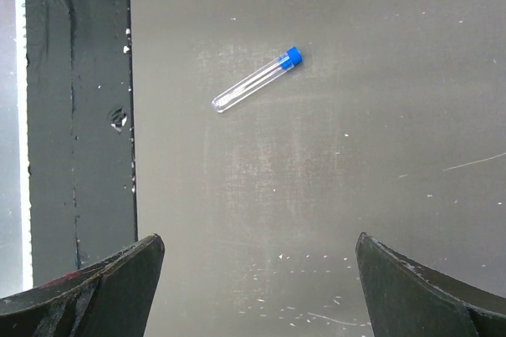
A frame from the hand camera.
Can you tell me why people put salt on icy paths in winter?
Salt lowers the freezing point of water, which helps the ice melt.
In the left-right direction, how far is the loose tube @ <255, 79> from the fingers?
0.006 m to the left
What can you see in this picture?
A clear tube with a blue cap lies on a scuffed grey surface, with dark gripper fingers at the bottom corners and a black strip along the left.
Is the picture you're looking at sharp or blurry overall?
Mostly sharp
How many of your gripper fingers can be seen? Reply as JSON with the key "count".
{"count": 2}
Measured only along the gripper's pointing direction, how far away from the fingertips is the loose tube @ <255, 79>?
0.177 m
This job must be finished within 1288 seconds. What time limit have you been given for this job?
The time limit for this job is 1288 seconds.
